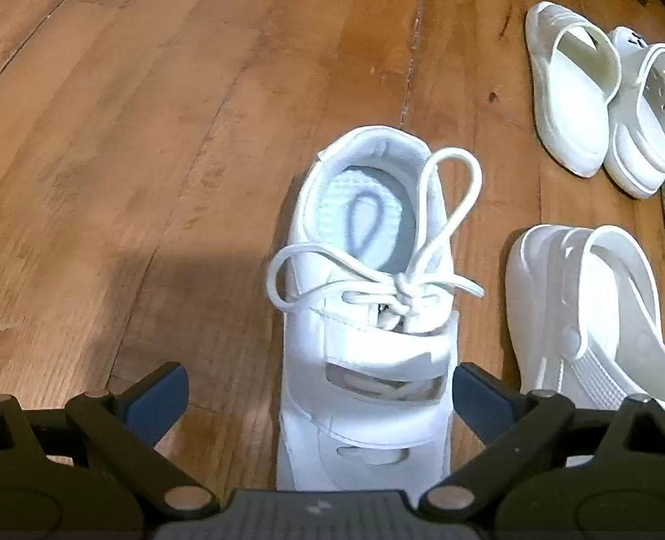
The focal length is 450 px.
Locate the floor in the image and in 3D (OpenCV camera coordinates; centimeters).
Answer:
(132, 134), at (-13.3, -9.1, 27.0)

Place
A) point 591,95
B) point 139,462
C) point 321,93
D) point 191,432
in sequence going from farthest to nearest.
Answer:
point 591,95 → point 321,93 → point 191,432 → point 139,462

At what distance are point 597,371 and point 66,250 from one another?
0.315 metres

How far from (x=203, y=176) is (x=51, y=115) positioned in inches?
4.98

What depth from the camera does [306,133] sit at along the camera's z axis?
301mm

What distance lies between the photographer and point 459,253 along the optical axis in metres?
0.296

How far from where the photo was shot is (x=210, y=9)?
321mm

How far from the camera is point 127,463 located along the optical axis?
0.067 m

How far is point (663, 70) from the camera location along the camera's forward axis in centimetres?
37.4

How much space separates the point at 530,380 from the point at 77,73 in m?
0.381

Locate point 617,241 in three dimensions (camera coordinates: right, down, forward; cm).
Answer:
(18.5, -1.8, 24.8)

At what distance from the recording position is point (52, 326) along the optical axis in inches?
8.71

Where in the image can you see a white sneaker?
[366, 314]

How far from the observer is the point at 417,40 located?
36.5cm

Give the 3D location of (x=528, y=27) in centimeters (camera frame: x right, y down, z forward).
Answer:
(22.7, -27.7, 42.4)

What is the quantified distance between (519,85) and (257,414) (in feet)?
1.215

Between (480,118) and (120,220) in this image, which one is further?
(480,118)

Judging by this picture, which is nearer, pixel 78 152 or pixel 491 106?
pixel 78 152

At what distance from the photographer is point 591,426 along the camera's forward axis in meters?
0.082
